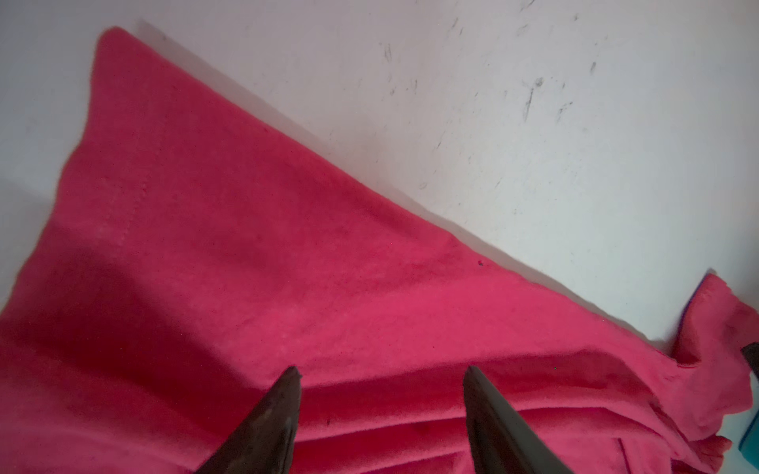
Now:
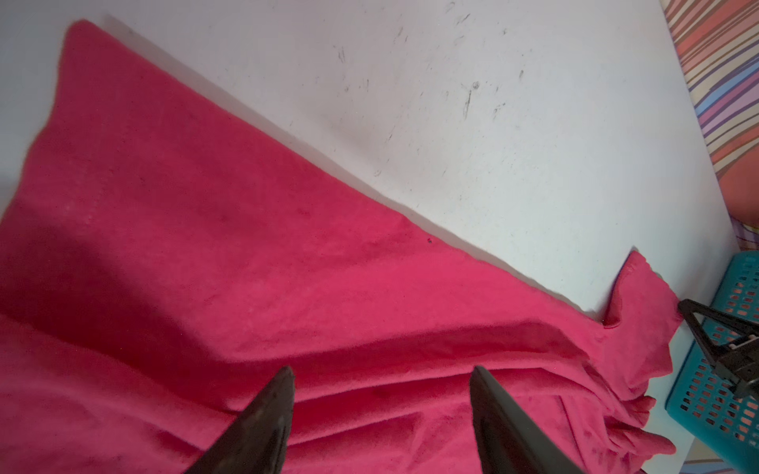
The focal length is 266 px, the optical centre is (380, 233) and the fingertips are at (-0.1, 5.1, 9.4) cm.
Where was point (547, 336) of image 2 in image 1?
[605, 367]
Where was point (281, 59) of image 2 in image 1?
[322, 60]
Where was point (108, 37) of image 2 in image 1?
[140, 45]
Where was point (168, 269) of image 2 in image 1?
[201, 292]
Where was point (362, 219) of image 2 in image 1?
[405, 239]
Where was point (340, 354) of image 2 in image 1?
[377, 385]
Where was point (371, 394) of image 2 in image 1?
[410, 430]
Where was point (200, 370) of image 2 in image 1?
[229, 398]
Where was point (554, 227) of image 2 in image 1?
[620, 245]
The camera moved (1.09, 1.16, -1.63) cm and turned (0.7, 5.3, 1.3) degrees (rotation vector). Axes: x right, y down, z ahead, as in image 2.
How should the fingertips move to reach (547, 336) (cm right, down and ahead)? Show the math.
Match in image 1: (605, 367)
Lens distortion: small
With the camera's turn undone = (605, 367) rotated by (-0.7, -5.3, -1.3) degrees = (570, 357)
Parallax in x = 570 − 547 = 23 px
Pixels from centre = 570 − 380 = 190 px
Depth = (focal length × move right − pixels from centre × move ahead) ÷ parallax = (266 × 1.09 − 190 × (-1.63)) ÷ 23 = (289.94 − (-309.7)) ÷ 23 = 599.64 ÷ 23 = 26.1 cm
Right of the camera ≈ 16.3 cm
Down from the camera ≈ 9.5 cm
From the fingertips = (right, down, depth) − fingertips = (16.3, 9.5, 26.1) − (-0.1, 5.1, 9.4) = (16.4, 4.4, 16.7) cm
Between the fingers? no
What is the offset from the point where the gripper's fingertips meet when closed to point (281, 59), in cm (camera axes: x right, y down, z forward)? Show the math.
Match in image 1: (322, 60)
Lens distortion: small
With the camera's turn undone = (322, 60) rotated by (-0.7, -5.3, -1.3) degrees = (292, 62)
Parallax in x = 292 − 281 = 11 px
Pixels from centre = 292 − 380 = -88 px
Depth = (focal length × move right − pixels from centre × move ahead) ÷ parallax = (266 × 1.09 − (-88) × (-1.63)) ÷ 11 = (289.94 − 143.44) ÷ 11 = 146.5 ÷ 11 = 13.3 cm
Right of the camera ≈ -5.0 cm
Down from the camera ≈ -8.1 cm
From the fingertips = (right, down, depth) − fingertips = (-5.0, -8.1, 13.3) − (-0.1, 5.1, 9.4) = (-4.9, -13.2, 3.9) cm
Between the fingers? no
